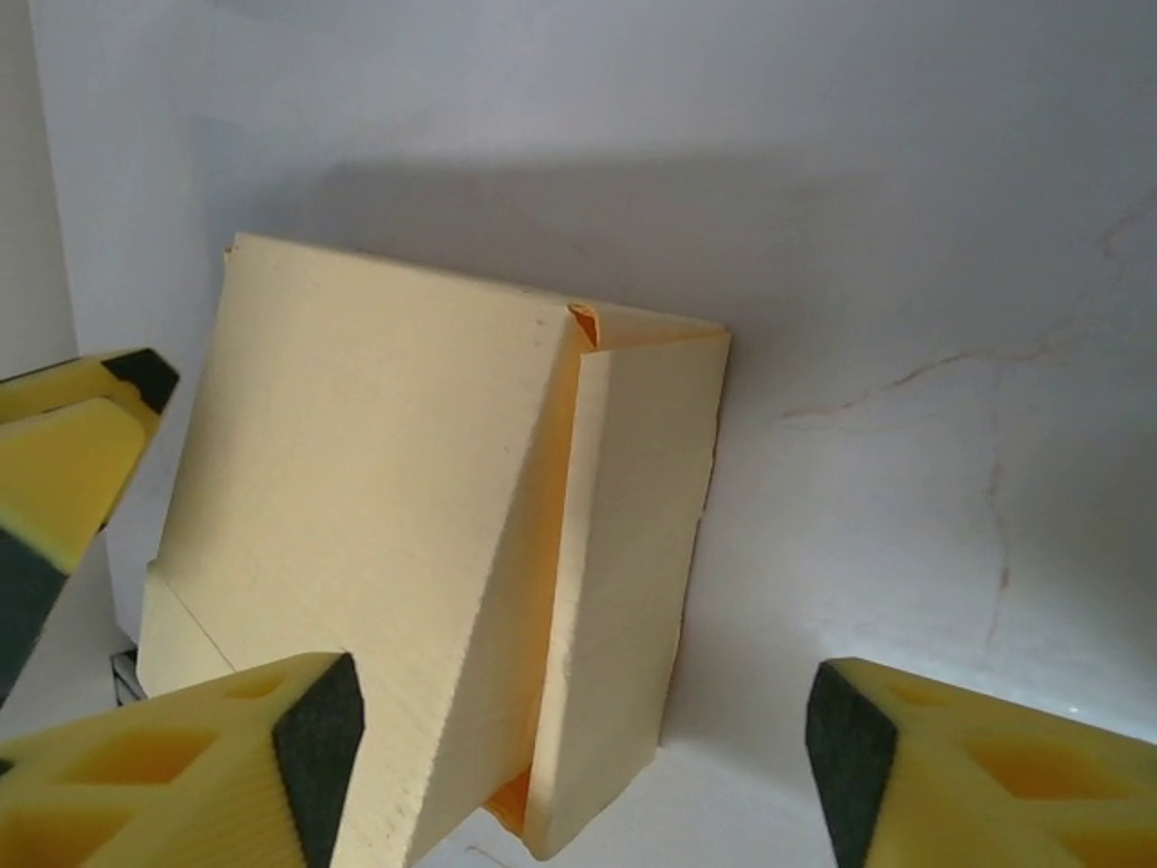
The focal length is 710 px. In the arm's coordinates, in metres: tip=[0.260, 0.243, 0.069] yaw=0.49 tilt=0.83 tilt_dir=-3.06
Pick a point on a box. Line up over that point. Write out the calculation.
Box: at (360, 487)
Where the gripper would land: (800, 576)
Gap right in the picture: about -0.067 m
Gap up in the picture: about 0.014 m
Picture right, in the arm's axes = (cos(yaw), sin(yaw)) = (cos(0.49), sin(0.49)) = (0.882, 0.471)
Picture up, in the arm's axes = (-sin(yaw), cos(yaw)) = (-0.471, 0.882)
Move = gap right * picture right + gap up * picture up = -0.067 * (0.882, 0.471) + 0.014 * (-0.471, 0.882) = (-0.066, -0.019) m
New position = tip + move = (0.260, 0.243) + (-0.066, -0.019) = (0.194, 0.224) m
Length of the move = sqrt((-0.066)^2 + (-0.019)^2) = 0.069 m
Lined up before moving (within 0.02 m)? 0.069 >= 0.02, so no
